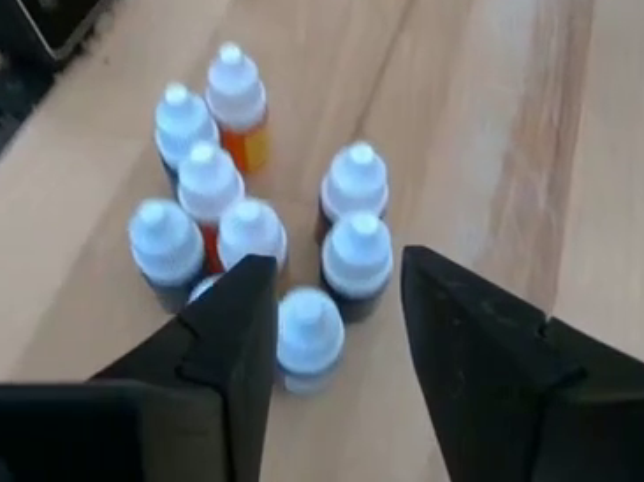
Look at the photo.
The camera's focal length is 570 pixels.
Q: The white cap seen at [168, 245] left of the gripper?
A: Yes.
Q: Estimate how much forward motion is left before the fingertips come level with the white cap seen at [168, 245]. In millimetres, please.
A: Approx. 26 mm.
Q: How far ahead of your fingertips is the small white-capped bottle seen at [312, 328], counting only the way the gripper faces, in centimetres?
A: Approx. 0.8 cm.
